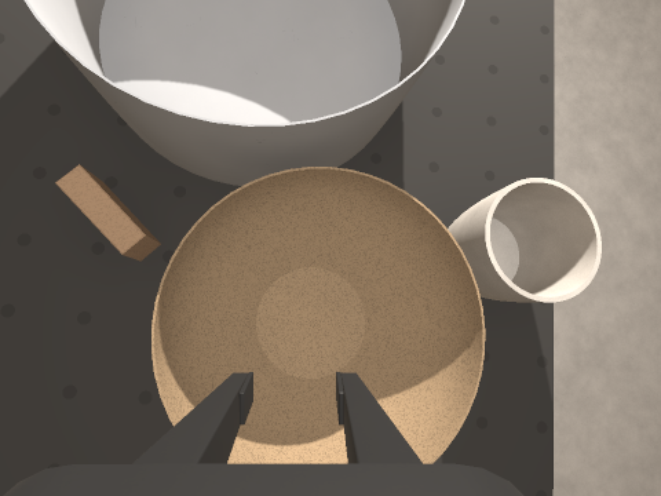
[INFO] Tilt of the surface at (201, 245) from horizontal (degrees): 70°
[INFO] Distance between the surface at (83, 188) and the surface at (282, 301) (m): 0.140 m
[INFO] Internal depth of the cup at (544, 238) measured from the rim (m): 0.065 m
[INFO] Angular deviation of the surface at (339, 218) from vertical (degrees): 36°
